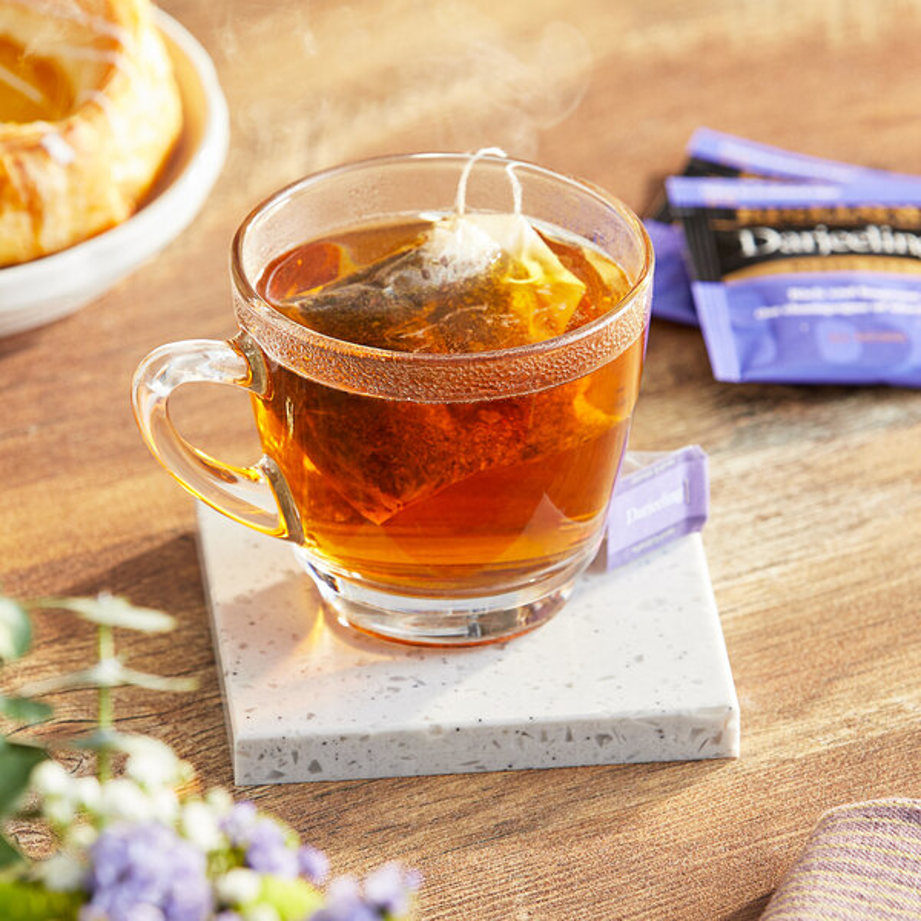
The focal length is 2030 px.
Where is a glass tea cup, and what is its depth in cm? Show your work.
Location: (419, 425)
Endpoints: (300, 181), (530, 628)
Span in pixels = sqrt((530 - 300)^2 + (628 - 181)^2) = 503 px
True span: about 9.9 cm
Distance = focal length * true span / span in pixels = 2030 * 9.9 / 503 = 40.0 cm
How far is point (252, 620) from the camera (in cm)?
42.8
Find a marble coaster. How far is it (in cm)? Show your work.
Location: (465, 697)
Endpoints: (221, 670), (732, 683)
Span in pixels = sqrt((732 - 221)^2 + (683 - 670)^2) = 511 px
True span: about 10.4 cm
Distance = focal length * true span / span in pixels = 2030 * 10.4 / 511 = 41.3 cm
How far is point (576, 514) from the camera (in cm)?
41.1
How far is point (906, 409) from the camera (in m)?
0.507
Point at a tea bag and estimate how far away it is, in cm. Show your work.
Location: (453, 289)
Endpoints: (287, 310), (564, 267)
Span in pixels = sqrt((564 - 287)^2 + (310 - 267)^2) = 280 px
True span: about 5.5 cm
Distance = focal length * true span / span in pixels = 2030 * 5.5 / 280 = 39.9 cm
